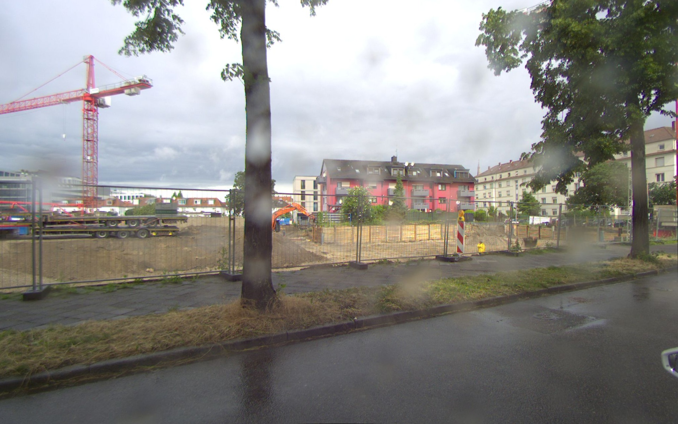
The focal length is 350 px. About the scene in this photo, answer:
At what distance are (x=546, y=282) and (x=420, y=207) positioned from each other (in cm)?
6954

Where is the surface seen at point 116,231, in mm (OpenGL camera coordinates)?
(-18383, -1328, -28399)

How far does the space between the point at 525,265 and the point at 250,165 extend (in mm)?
8208

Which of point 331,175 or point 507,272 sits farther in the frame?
point 331,175

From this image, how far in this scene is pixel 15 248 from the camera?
2349 centimetres

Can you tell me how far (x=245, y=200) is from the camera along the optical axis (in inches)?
191

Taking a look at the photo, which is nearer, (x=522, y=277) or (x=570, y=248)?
(x=522, y=277)

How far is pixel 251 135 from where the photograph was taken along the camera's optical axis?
486 centimetres

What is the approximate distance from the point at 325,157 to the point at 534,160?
64.2 meters

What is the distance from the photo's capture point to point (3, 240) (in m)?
23.6

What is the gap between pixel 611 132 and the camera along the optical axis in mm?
11435

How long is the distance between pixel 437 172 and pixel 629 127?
68672mm

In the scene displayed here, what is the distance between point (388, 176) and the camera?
239 ft

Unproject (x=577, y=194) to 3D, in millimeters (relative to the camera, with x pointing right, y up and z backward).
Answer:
(39972, 3302, -59002)

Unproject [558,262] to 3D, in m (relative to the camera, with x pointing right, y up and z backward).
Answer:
(6.34, -1.35, -10.17)

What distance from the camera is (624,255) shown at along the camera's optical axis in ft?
37.8

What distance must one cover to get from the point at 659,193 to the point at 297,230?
2316 inches

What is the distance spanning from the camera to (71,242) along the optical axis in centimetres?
2555

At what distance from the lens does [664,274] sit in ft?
31.2

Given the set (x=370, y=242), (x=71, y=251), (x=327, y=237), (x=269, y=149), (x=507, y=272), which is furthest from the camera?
(x=327, y=237)

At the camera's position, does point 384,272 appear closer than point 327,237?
Yes

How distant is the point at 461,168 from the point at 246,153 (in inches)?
3126

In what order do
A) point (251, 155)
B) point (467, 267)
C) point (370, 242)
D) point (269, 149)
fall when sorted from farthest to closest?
point (370, 242)
point (467, 267)
point (269, 149)
point (251, 155)
